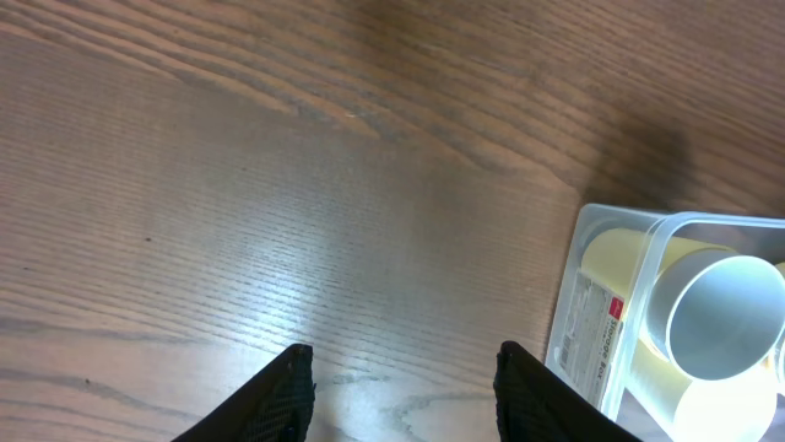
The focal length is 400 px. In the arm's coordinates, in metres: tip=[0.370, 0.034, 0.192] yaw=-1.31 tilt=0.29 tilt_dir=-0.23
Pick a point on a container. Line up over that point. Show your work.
Container: at (604, 301)
Where the gripper would land: (355, 213)
Offset right in the image ≈ 0.155 m
Offset up in the image ≈ -0.048 m
Image right, in the arm's axes = (cos(yaw), sin(yaw)) = (cos(-1.31), sin(-1.31)) = (0.258, -0.966)
Image up, in the arm's axes = (-sin(yaw), cos(yaw)) = (0.966, 0.258)
Move = offset right × image right + offset up × image up = 0.155 × (0.258, -0.966) + (-0.048) × (0.966, 0.258) = (-0.006, -0.162) m
New position = tip + move = (0.370, 0.034) + (-0.006, -0.162) = (0.364, -0.128) m
Length of the move = √((-0.006)² + (-0.162)²) = 0.162 m
Lined up before moving (within 0.02 m)? 0.162 ≥ 0.02, so no
